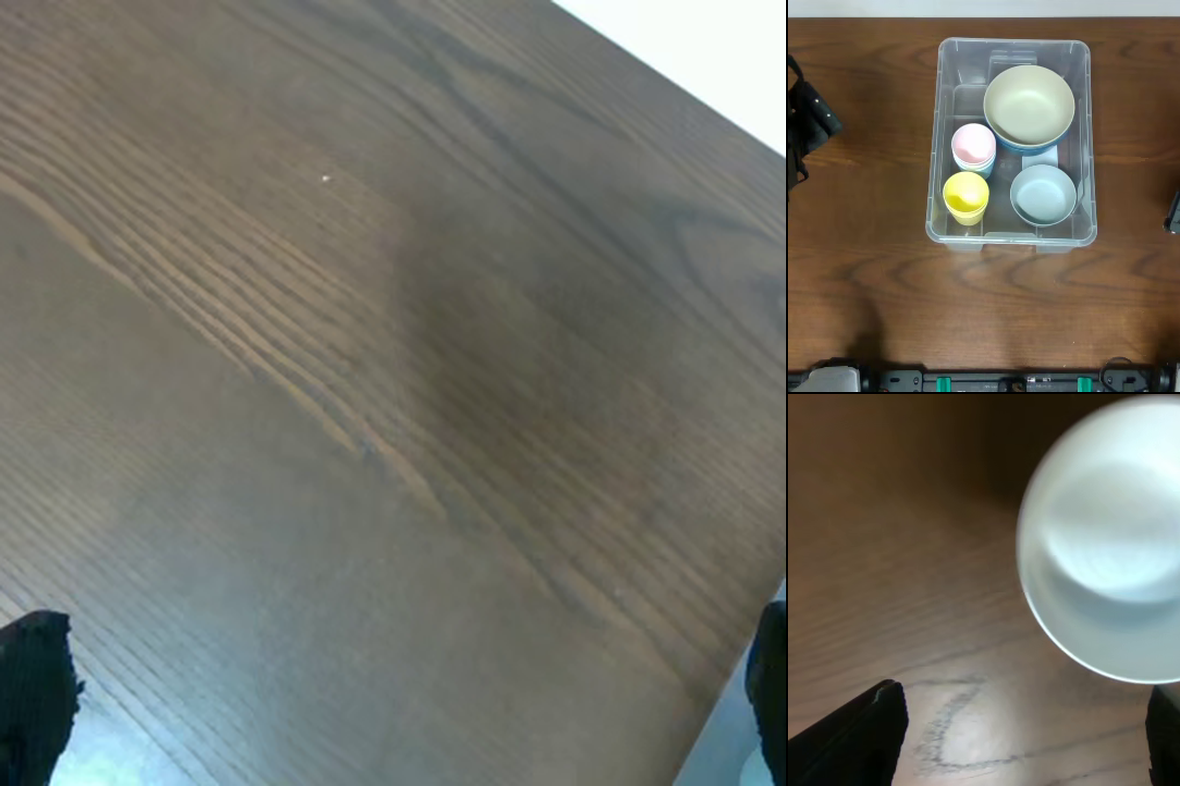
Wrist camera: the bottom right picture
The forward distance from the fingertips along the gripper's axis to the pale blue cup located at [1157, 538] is 0.117 meters.
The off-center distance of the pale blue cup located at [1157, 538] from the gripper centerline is 0.071 meters right.
